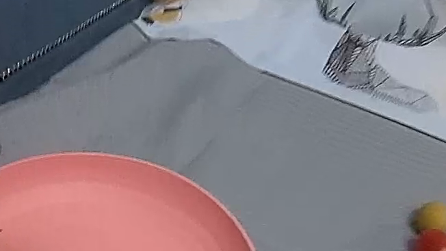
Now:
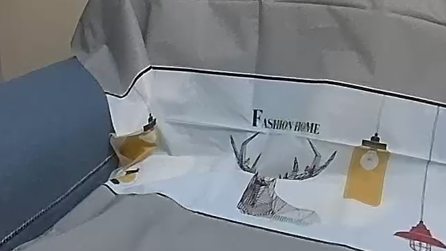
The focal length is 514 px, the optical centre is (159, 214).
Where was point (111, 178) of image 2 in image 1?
[143, 16]
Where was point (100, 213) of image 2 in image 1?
[123, 62]
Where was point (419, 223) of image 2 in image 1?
out of view
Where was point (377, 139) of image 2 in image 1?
out of view
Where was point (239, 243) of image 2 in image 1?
[330, 128]
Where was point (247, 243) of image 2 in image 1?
[336, 131]
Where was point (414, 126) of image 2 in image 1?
out of view
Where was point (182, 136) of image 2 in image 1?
out of view
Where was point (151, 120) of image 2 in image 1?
out of view
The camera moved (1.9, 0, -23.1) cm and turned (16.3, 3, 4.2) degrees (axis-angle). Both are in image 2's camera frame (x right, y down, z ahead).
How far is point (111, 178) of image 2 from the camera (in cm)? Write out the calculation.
Match in image 1: (143, 16)
Lens distortion: too large to triangulate
Depth: about 81.6 cm
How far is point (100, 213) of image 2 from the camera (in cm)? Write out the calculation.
Match in image 1: (123, 62)
Lens distortion: too large to triangulate
Depth: about 71.4 cm
